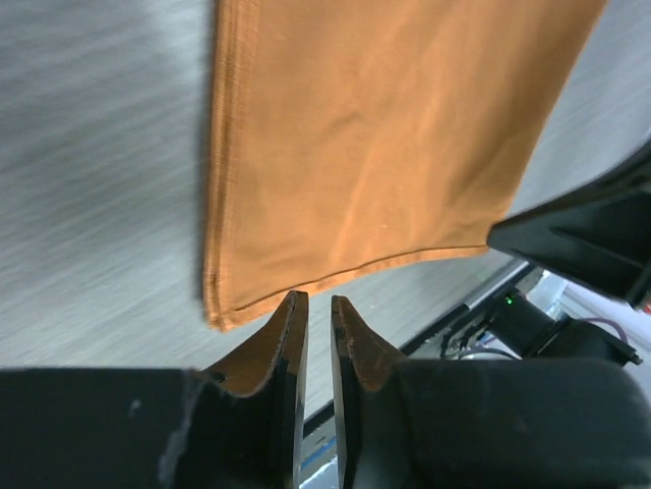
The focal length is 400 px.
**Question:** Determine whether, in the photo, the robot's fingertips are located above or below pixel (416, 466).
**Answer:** above

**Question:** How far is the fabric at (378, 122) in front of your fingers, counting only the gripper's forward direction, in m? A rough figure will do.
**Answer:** approx. 0.09 m

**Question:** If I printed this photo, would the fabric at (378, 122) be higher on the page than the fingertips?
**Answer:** yes

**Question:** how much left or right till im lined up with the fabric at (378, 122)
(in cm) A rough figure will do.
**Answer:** 3 cm to the right

